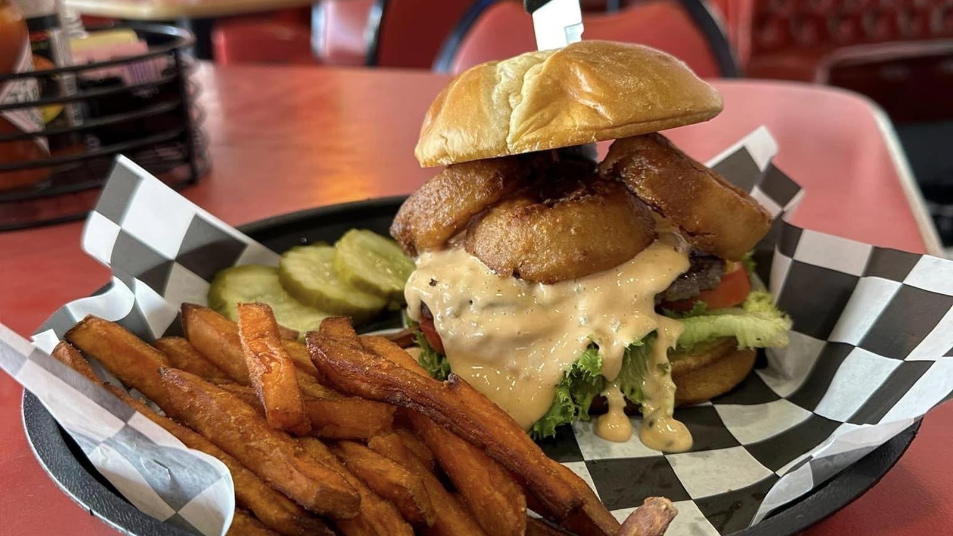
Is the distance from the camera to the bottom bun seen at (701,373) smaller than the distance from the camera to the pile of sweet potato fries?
No
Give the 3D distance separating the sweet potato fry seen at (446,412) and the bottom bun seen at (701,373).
My estimate is 119 millimeters.
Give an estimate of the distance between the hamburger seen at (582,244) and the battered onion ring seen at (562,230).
It comes to 9 millimeters.
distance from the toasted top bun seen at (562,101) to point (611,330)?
Roughly 82 millimeters.
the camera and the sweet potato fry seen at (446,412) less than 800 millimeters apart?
Yes
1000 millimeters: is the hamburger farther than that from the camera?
No
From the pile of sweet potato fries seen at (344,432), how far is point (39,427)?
Looks like 95 millimeters.
